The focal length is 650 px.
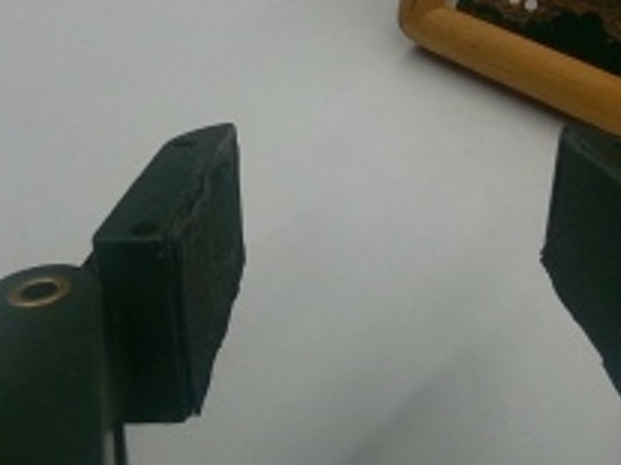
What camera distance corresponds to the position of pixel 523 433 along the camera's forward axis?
13.8 centimetres

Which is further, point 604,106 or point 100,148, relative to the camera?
point 100,148

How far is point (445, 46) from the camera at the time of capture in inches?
7.85

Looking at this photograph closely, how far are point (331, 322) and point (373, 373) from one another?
0.017 m

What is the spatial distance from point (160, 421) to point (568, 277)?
0.210 ft

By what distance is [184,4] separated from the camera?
0.806 feet

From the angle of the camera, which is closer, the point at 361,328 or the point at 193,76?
the point at 361,328

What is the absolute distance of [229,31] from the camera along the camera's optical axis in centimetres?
23.3

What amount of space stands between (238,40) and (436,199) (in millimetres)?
98

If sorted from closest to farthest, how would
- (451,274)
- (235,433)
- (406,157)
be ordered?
1. (235,433)
2. (451,274)
3. (406,157)

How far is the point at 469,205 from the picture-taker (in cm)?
17.7

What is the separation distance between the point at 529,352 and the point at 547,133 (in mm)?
75

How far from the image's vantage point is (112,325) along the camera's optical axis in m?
0.079

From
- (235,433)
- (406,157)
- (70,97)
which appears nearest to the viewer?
(235,433)

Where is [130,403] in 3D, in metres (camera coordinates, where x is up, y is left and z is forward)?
(-0.021, 0.022, 0.084)

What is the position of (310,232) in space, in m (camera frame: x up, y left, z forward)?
(0.000, 0.000, 0.176)

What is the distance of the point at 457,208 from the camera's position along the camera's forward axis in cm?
17.7

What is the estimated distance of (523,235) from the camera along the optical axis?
17.0 centimetres

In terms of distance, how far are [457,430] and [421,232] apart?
0.177ft

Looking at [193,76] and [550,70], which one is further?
[193,76]

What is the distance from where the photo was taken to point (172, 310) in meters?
0.079

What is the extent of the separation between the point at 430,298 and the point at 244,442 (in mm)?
55

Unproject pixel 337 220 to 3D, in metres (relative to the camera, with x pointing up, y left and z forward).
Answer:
(0.003, -0.008, 0.178)
